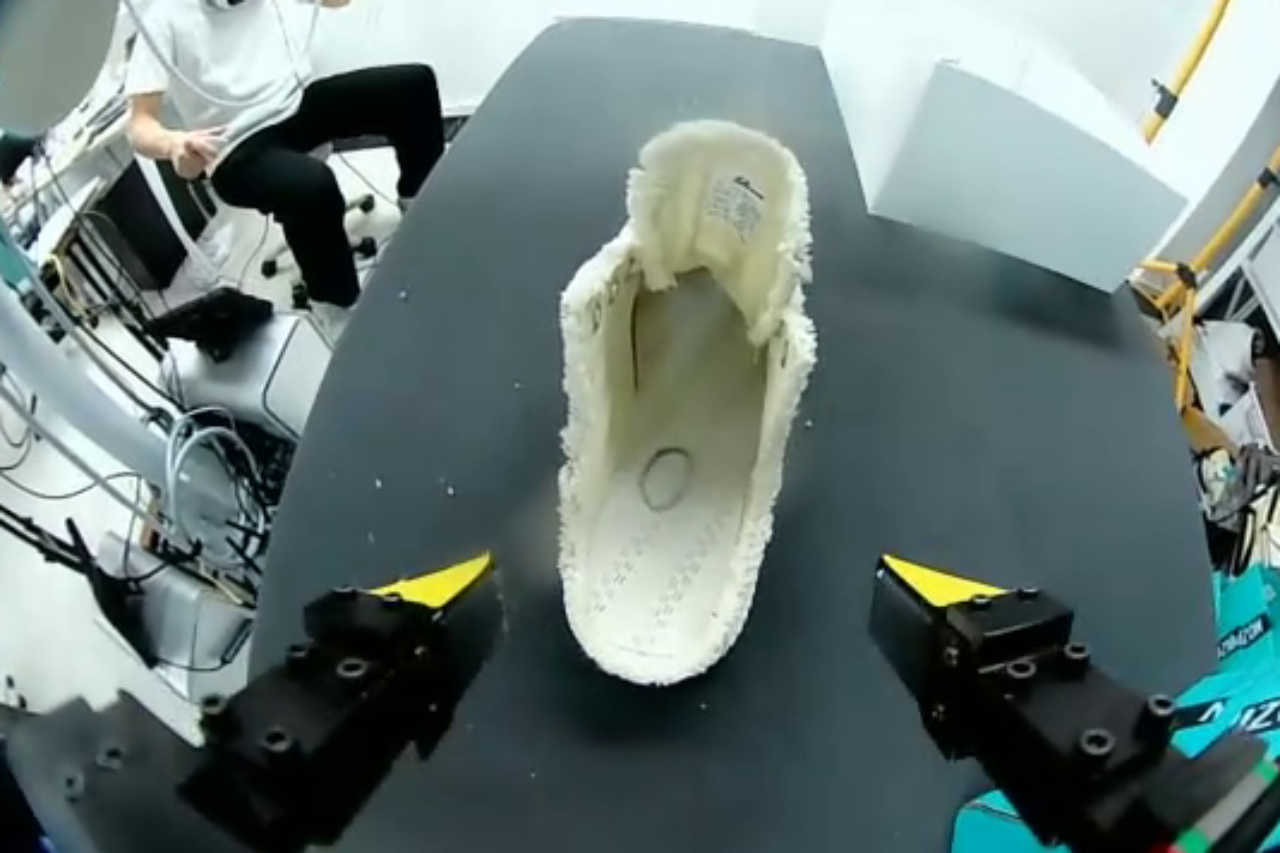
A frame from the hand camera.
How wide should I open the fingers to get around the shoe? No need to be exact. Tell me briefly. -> I'd say 0.07 m.
